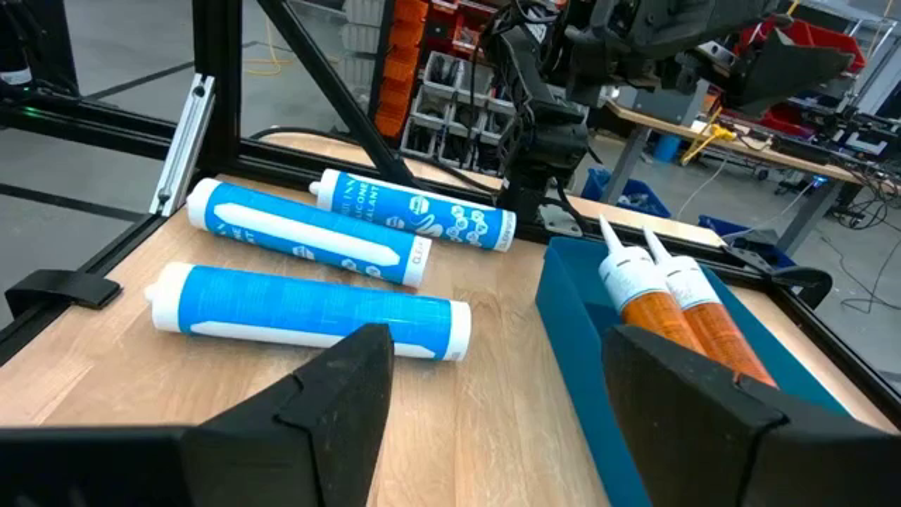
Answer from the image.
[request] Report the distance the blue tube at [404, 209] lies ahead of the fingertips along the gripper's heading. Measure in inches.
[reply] 14.7 in
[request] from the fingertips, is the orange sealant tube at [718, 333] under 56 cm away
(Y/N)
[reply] Y
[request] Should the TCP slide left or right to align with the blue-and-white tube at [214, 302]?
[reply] Left
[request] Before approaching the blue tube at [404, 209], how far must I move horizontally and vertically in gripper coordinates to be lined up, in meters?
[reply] Left 0.061 m and down 0.070 m
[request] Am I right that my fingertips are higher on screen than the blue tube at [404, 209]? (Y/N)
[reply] N
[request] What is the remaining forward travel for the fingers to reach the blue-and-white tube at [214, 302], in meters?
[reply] 0.173 m
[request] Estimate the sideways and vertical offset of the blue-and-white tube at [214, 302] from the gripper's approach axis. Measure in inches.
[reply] Left 6.6 in and down 3.1 in
